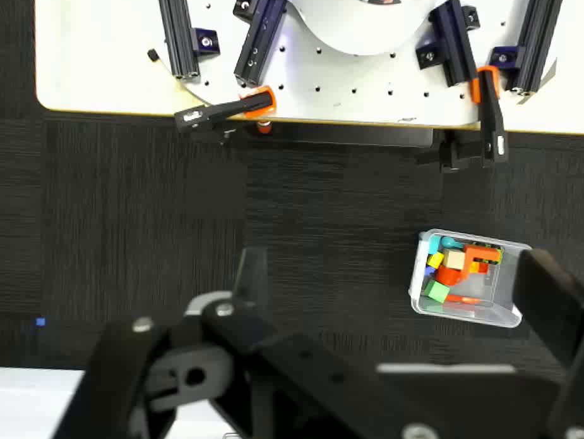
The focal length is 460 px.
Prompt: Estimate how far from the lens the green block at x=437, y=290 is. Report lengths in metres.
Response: 1.451 metres

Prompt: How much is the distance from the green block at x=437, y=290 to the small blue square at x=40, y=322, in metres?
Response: 1.273 metres

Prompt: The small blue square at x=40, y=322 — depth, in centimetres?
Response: 151.5 centimetres

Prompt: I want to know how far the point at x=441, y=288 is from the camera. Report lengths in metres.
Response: 1.452 metres

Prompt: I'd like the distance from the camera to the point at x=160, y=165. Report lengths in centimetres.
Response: 147.4 centimetres

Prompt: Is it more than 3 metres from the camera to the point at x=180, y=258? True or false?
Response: false

